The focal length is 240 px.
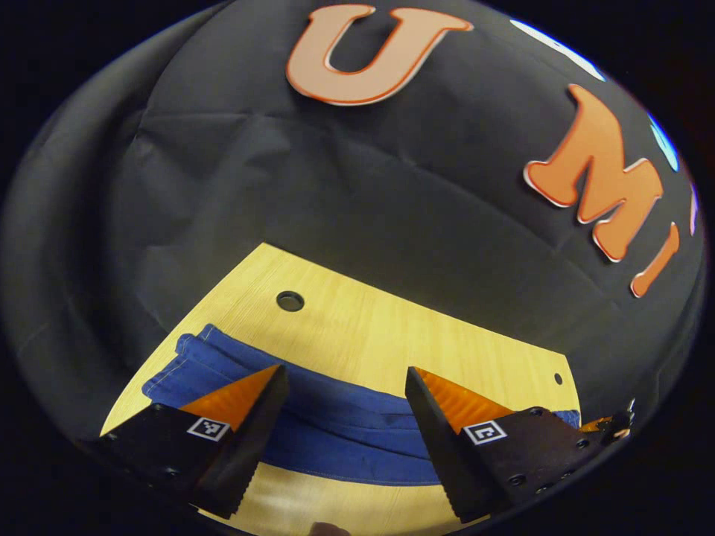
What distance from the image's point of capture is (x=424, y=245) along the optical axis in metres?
0.450

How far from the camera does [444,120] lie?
0.271 metres

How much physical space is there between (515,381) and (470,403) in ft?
1.875

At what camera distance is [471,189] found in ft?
1.104

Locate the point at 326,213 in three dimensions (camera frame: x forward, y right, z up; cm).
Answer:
(46.7, -6.2, 12.6)

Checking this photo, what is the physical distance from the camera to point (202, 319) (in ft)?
1.084

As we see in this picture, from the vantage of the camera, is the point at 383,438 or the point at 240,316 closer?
the point at 383,438

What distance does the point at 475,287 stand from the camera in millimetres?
485

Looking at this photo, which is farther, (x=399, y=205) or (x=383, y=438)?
(x=399, y=205)

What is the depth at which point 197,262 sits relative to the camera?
1.736ft

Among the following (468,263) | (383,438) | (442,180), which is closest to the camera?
(383,438)

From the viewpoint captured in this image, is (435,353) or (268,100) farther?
(435,353)

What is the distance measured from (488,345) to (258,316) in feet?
1.853

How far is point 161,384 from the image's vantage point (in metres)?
0.197

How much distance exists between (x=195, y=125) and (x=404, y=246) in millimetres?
527

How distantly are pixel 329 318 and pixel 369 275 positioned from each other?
0.161m

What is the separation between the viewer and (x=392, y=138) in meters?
0.320

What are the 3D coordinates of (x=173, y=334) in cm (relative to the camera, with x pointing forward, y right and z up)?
(28.1, -29.2, -11.9)

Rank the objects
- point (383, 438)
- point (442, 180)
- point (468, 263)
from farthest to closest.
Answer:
point (468, 263) > point (442, 180) > point (383, 438)

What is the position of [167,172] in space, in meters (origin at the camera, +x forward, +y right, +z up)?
(0.364, -0.420, 0.249)

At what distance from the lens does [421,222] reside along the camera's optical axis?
415 millimetres

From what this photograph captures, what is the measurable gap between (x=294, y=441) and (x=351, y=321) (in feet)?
0.916

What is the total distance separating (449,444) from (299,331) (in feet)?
1.174
